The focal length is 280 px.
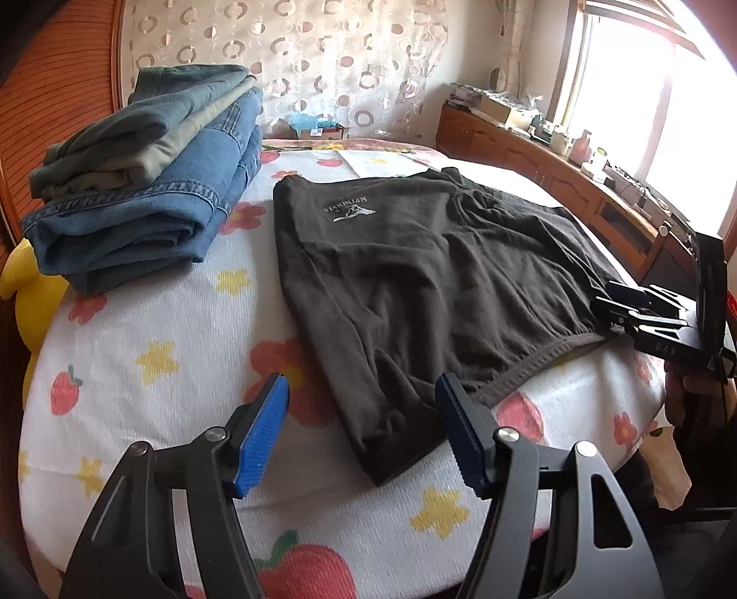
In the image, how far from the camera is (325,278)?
17.4cm

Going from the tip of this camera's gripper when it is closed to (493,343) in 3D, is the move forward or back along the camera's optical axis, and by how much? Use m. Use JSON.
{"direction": "forward", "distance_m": 0.025}

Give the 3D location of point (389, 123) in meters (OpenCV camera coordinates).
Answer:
(0.208, -1.388, 1.777)

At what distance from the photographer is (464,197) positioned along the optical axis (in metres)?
0.273

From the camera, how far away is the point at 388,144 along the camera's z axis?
1.310m

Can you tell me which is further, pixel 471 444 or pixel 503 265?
pixel 503 265

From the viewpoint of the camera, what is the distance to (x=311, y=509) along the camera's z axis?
9.5 cm

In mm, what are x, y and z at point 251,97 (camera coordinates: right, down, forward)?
(-119, -232, 228)

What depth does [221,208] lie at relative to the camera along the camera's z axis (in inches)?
7.41

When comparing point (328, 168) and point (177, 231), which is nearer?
point (177, 231)

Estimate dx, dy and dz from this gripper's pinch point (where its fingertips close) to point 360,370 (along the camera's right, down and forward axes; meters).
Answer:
(0.000, -0.008, -0.002)

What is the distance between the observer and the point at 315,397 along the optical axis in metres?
0.131

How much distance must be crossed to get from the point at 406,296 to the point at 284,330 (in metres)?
0.075

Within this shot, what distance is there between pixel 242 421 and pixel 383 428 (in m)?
0.057

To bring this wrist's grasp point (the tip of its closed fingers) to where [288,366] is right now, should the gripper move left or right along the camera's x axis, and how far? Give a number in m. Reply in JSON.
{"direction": "left", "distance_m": 0.036}

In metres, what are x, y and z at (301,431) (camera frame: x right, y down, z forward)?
(-0.027, 0.054, 0.118)

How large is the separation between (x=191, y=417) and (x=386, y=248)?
0.517 ft

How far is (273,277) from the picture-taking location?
0.180m

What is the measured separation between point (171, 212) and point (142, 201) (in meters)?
0.023

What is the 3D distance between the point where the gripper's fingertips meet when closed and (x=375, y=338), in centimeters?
3.0

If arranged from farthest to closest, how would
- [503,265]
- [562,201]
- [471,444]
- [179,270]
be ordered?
[562,201] → [503,265] → [179,270] → [471,444]

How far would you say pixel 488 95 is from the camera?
1.386 metres

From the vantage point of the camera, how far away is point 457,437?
0.285 ft

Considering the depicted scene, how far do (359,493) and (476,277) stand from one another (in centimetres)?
16.0

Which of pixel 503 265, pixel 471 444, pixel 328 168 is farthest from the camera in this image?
pixel 328 168

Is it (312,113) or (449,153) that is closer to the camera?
(312,113)

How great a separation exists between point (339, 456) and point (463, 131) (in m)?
2.210
